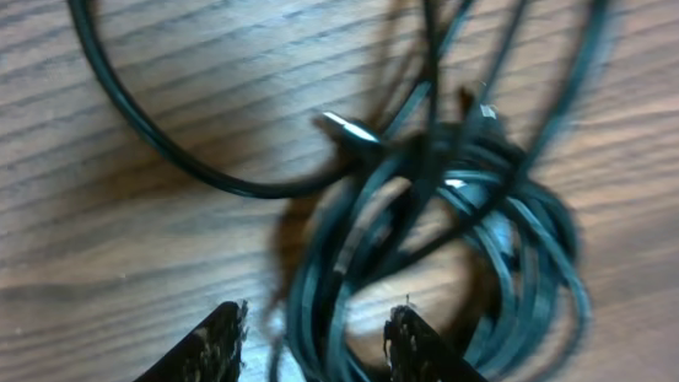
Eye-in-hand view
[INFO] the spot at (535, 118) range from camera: 0.15 m.
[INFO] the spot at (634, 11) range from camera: 0.16 m.
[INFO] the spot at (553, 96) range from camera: 0.15 m.
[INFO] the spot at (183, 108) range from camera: 0.12 m.
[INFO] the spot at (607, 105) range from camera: 0.16 m.
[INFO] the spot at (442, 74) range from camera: 0.14 m.
